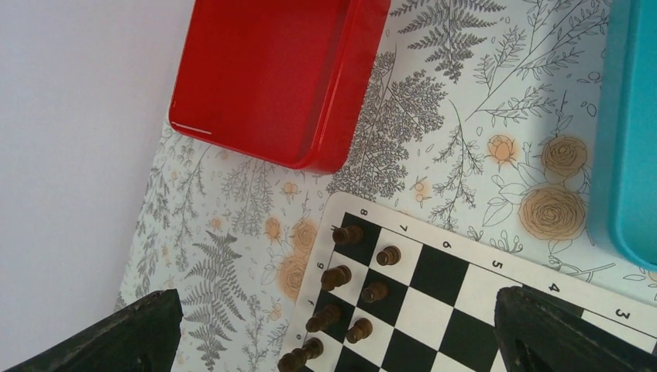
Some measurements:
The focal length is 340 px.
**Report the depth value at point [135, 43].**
Point [135, 43] sits about 0.380 m away.

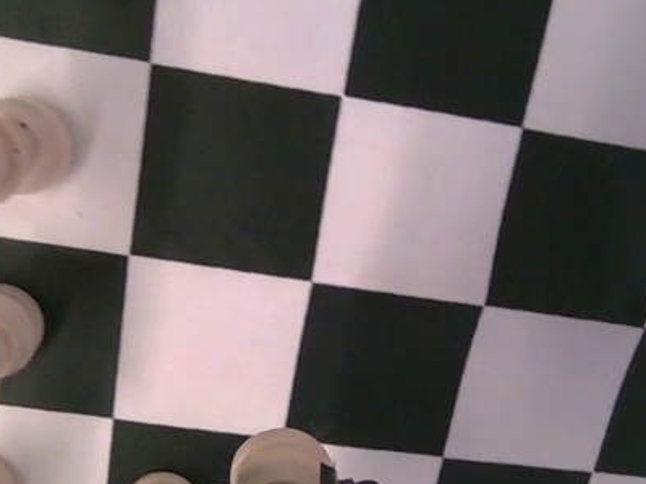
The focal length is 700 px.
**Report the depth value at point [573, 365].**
Point [573, 365] sits about 0.156 m away.

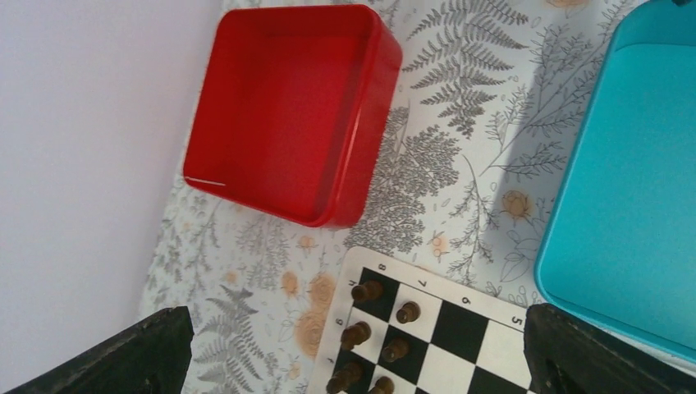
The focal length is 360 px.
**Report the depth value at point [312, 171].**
Point [312, 171] sits about 0.355 m away.

